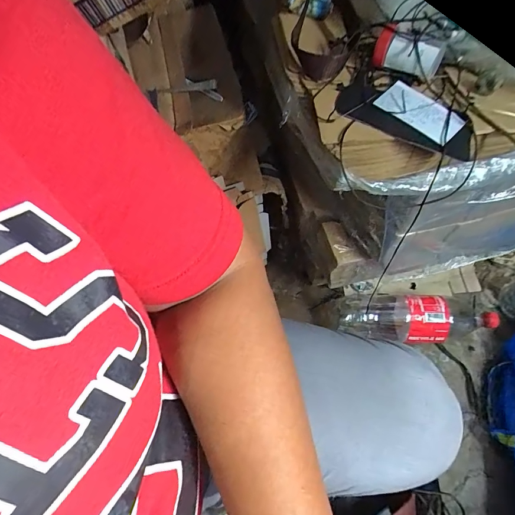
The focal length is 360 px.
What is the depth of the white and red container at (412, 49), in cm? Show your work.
Opposite edges: (375, 42), (439, 65)
Physical size ≈ 7.6 cm
Size in pixels = √((439 - 375)² + (65 - 42)²) = 68 px
Distance = focal length × physical size / size in pixels = 360 × 7.6 / 68 = 40.2 cm
